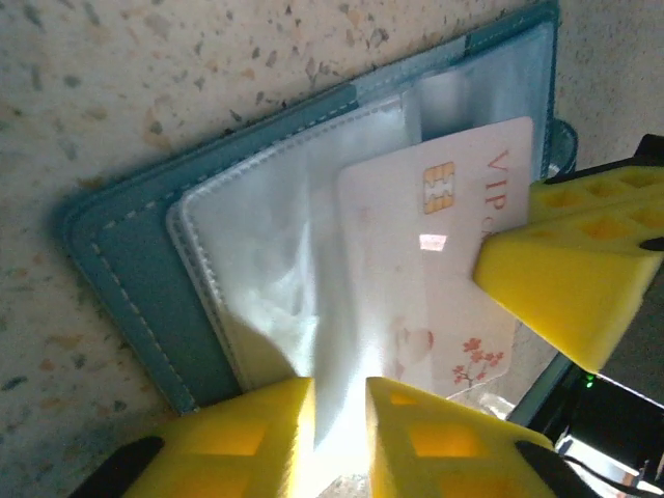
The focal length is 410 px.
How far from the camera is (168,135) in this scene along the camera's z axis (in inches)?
2.46

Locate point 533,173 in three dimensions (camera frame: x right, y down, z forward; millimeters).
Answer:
(74, -27, 148)

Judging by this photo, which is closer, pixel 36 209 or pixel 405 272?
pixel 36 209

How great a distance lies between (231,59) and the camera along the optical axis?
6.6cm

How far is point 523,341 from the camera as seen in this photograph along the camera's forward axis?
23.4 cm

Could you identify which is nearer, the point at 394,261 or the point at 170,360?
the point at 170,360

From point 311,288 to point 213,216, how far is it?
1.05 inches

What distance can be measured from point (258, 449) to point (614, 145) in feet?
0.935

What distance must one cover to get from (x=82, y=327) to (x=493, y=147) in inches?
3.68

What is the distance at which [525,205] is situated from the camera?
0.110 m

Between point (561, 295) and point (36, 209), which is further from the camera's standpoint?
point (561, 295)

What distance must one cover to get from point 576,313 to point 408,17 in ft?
0.265

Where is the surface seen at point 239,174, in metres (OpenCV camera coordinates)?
(-0.016, -0.013, 0.069)

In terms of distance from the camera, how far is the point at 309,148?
76 mm

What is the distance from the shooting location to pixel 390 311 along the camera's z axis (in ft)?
0.331

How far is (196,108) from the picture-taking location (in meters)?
0.064

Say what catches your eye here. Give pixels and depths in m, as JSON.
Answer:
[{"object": "teal-grey folding card holder", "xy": [136, 242], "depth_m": 0.062}]

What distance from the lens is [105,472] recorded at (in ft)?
0.178
